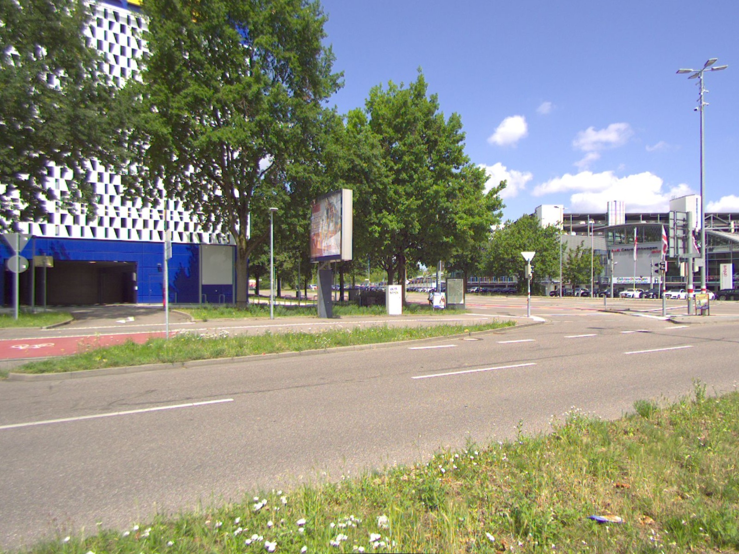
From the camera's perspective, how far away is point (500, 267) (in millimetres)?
77151

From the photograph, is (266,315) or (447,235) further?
(447,235)

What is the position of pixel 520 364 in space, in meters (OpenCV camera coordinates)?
(2.96, 1.63, 8.76)

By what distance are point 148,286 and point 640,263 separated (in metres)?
72.7

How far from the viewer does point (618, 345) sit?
11286 millimetres

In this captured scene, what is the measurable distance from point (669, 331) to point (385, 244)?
58.6ft

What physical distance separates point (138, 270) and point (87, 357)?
92.2 feet

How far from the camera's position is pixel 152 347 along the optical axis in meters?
9.98

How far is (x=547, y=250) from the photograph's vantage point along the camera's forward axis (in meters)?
67.4

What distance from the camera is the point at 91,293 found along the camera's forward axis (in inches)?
1589

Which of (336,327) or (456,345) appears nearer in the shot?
(456,345)

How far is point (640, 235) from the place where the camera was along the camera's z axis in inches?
2896

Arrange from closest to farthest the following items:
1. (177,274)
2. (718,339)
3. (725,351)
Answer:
(725,351)
(718,339)
(177,274)

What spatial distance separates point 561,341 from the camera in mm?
12379

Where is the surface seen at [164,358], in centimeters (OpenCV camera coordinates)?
(-412, 158, 931)

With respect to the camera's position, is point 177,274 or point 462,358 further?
point 177,274

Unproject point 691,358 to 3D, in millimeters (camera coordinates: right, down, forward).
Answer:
(6528, 1592, 8957)

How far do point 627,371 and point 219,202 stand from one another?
26.4 meters

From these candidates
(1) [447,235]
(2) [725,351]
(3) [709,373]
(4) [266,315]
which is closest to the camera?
(3) [709,373]

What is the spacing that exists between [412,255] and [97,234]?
73.9 ft

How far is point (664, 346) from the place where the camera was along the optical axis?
436 inches

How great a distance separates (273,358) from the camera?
9.89 m

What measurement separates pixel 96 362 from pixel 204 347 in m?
2.06
